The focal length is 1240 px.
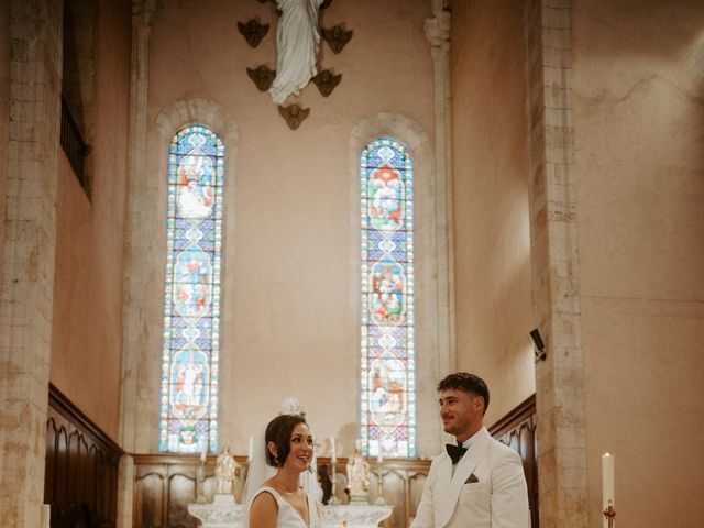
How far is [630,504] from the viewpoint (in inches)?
394

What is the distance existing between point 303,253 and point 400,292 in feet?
4.53

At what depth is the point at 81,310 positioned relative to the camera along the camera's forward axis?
486 inches

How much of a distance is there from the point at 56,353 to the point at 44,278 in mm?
1092

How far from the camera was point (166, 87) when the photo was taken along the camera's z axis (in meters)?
16.3

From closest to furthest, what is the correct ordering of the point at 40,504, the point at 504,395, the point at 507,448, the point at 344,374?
the point at 507,448 < the point at 40,504 < the point at 504,395 < the point at 344,374

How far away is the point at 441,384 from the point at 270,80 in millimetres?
11417

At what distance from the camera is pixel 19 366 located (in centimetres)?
970

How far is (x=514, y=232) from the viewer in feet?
41.3

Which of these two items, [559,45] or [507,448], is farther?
[559,45]

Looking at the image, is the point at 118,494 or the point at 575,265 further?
the point at 118,494

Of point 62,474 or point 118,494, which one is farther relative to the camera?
point 118,494

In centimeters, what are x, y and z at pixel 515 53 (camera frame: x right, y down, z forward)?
(169, -218, 1279)

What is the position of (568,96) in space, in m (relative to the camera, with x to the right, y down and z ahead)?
(1.90, -1.47, 10.84)

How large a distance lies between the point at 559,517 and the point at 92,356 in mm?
5511

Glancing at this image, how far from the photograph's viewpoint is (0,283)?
9.94 metres

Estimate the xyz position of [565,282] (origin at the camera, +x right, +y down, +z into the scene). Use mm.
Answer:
(1804, 153, 10414)

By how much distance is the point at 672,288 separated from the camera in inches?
416

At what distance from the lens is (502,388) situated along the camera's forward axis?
42.4ft

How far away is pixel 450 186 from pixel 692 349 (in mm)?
6351

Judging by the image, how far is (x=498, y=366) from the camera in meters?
13.1

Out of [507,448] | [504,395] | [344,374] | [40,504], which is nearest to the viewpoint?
[507,448]

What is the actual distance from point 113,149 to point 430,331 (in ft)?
15.1
